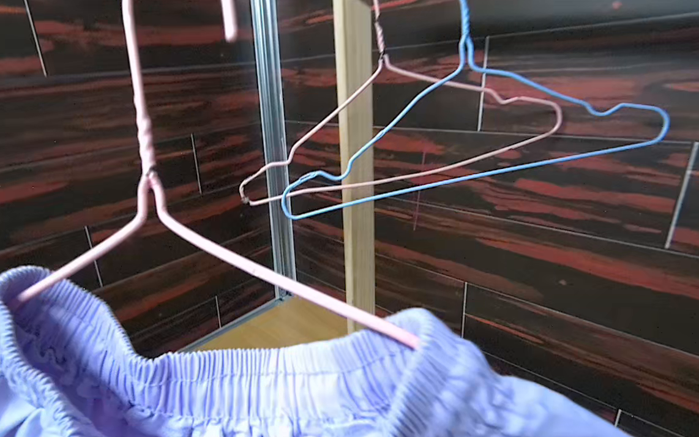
Along the viewing direction, how far away is the spot at pixel (x=354, y=21)? Roughly is fine. About 21 inches.
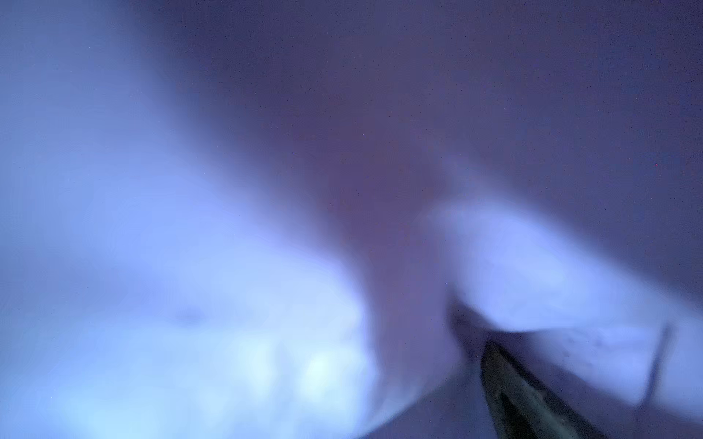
Along the viewing direction, how far away is the spot at pixel (x=232, y=346)? Roughly is fine. About 3 inches.
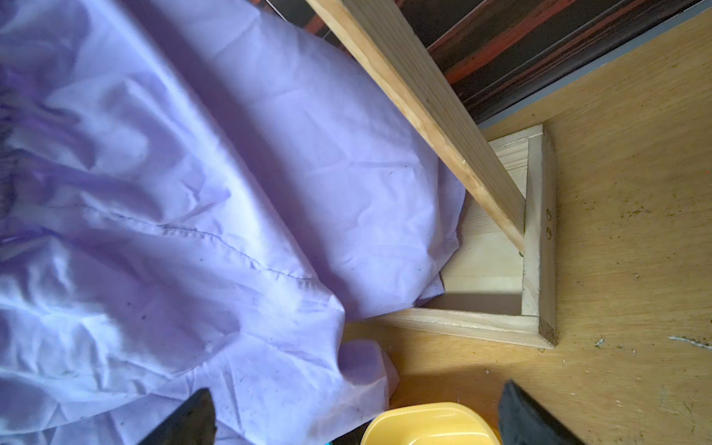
Along the viewing direction, how far away is the spot at pixel (x=483, y=336)? Roughly is fine. About 13 inches.
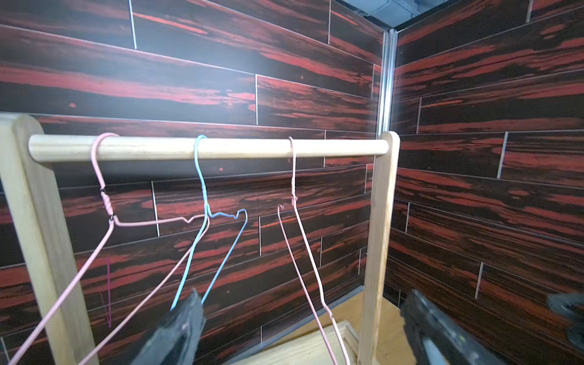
Along the viewing direction, how far away is the spot at pixel (x=455, y=123)? Roughly is fine. About 23 inches.
